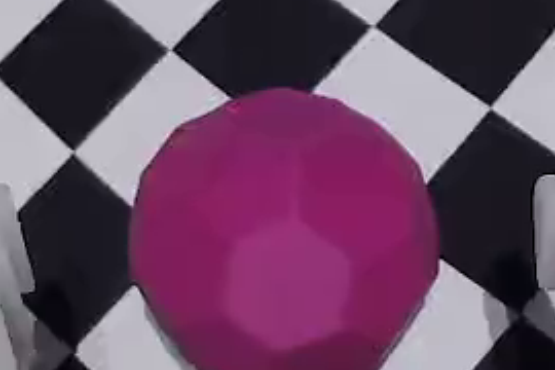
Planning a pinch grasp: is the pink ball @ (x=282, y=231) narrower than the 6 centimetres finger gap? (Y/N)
Y.
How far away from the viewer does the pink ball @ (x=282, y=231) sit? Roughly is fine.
I'd say 11 centimetres.
